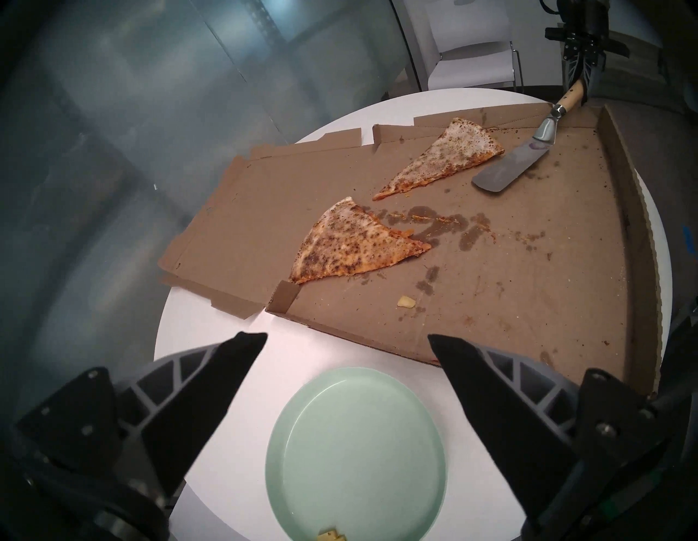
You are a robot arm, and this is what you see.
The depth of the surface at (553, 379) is 6.5 centimeters.
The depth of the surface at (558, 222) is 28.5 centimeters.
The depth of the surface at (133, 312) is 66.6 centimeters.
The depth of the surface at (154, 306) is 71.5 centimeters.
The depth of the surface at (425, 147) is 48.0 centimeters.
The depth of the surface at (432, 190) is 40.5 centimeters.
